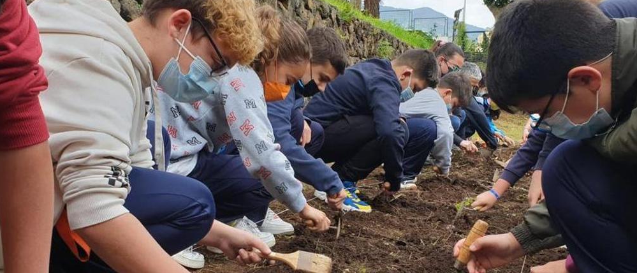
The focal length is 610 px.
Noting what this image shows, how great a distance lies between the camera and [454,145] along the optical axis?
8314 millimetres

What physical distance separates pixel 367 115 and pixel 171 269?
369 cm

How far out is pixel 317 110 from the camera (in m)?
5.29

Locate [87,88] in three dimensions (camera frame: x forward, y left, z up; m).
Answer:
(1.57, 0.61, 0.13)

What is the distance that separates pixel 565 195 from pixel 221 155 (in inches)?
68.7

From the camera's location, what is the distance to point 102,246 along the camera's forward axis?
58.3 inches

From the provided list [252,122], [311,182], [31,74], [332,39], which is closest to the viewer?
[31,74]

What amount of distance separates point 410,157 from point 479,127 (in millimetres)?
2810

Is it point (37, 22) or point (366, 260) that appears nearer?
point (37, 22)

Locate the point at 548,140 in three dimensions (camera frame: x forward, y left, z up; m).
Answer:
(3.36, -1.24, -0.02)

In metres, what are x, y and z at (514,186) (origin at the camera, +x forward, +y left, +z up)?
(6.07, -1.93, -0.49)

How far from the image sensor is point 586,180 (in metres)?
2.34

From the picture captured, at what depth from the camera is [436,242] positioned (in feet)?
11.6

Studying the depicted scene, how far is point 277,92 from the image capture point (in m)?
3.42

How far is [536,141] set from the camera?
12.3 ft

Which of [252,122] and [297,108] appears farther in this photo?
[297,108]

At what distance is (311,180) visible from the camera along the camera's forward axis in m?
3.53

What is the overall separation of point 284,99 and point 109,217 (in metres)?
2.27

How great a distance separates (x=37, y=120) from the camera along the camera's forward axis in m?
1.13

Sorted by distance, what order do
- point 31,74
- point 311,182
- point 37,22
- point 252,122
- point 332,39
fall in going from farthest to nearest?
point 332,39 → point 311,182 → point 252,122 → point 37,22 → point 31,74

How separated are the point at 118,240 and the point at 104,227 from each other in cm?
5

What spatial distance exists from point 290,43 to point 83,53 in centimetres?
191

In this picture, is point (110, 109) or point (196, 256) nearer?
point (110, 109)
